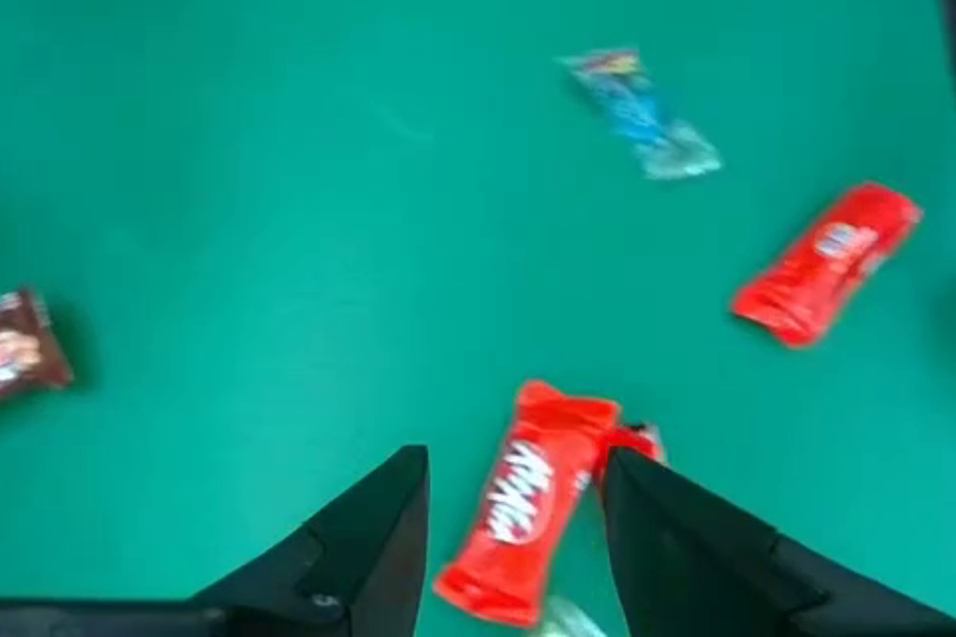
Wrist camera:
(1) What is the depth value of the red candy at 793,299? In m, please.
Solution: around 0.262 m
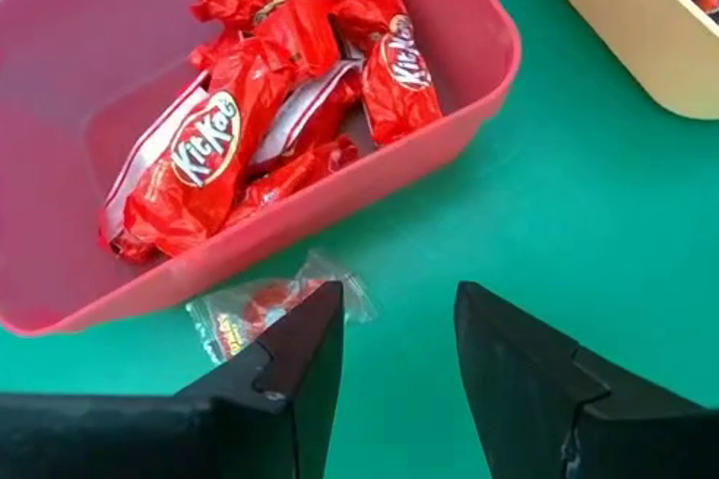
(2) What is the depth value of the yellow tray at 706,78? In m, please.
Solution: around 0.150 m
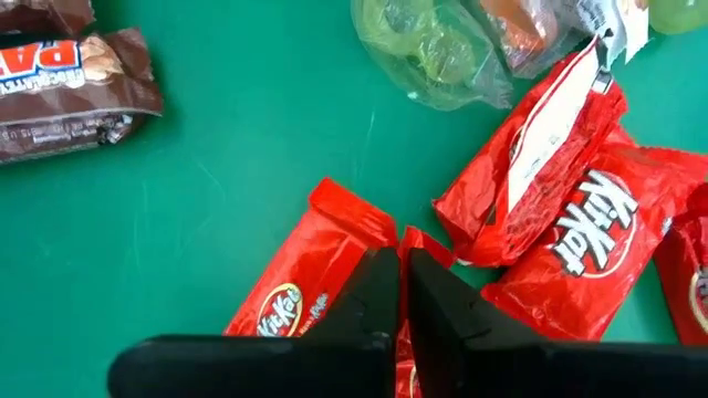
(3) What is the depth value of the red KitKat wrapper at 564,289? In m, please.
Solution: around 0.111 m
